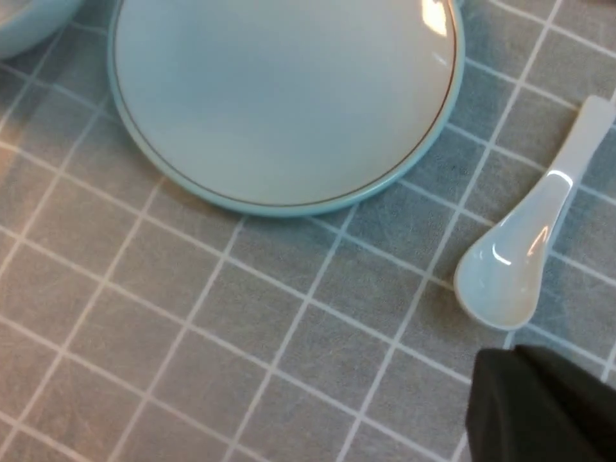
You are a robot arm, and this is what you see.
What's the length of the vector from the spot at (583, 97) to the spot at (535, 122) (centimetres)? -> 3.1 cm
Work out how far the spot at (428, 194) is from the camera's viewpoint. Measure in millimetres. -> 307 mm
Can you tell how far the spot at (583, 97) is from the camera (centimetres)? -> 32.1 cm
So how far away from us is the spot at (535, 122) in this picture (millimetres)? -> 317 mm
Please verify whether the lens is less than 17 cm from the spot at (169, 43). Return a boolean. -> false
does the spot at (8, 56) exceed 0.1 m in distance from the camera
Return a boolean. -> true
